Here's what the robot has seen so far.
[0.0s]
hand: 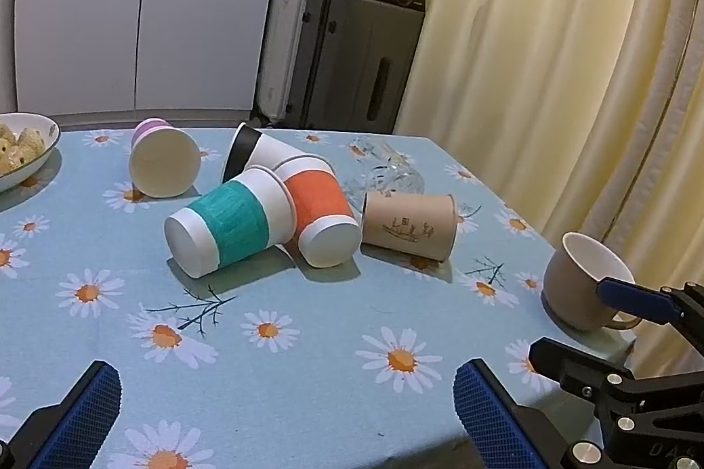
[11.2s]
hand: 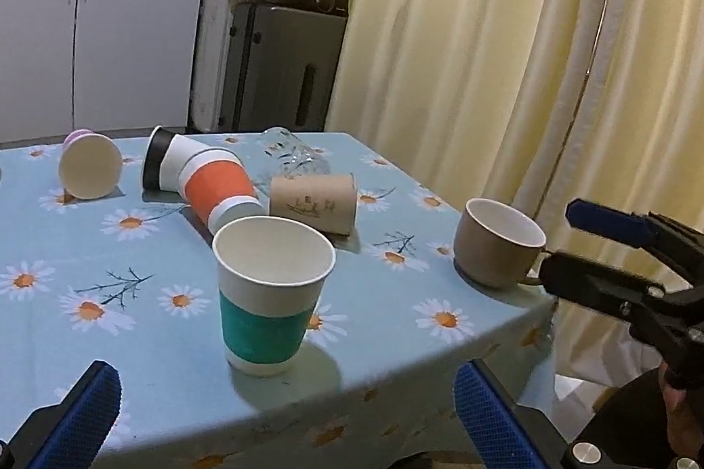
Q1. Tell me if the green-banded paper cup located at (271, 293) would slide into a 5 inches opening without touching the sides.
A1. Yep.

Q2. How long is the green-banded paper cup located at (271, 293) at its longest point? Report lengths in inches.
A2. About 4.1 inches.

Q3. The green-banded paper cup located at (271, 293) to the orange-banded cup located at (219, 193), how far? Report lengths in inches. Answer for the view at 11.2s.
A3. Around 7.3 inches.

